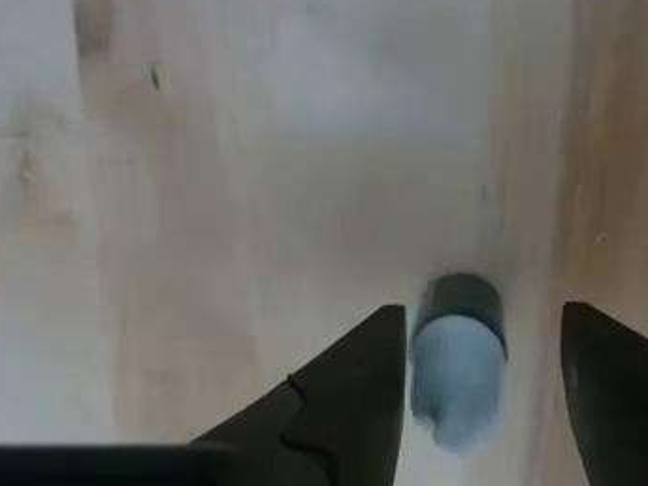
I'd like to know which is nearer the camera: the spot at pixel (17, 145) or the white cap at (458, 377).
The white cap at (458, 377).
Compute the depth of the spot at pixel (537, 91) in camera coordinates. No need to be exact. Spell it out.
Five inches.
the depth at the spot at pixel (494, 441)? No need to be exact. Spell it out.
Five inches.
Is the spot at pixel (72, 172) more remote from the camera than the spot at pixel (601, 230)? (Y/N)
Y.
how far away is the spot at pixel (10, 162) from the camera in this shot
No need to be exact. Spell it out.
Six inches.
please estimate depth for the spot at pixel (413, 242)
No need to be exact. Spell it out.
Five inches.
